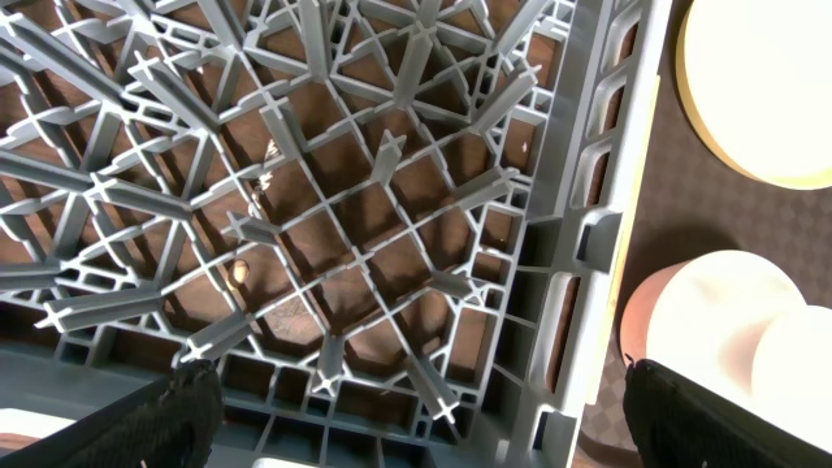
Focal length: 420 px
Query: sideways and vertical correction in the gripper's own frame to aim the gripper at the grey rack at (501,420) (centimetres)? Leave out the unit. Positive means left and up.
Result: -4.9, -13.5
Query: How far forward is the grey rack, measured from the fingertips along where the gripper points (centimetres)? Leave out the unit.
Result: 10.4
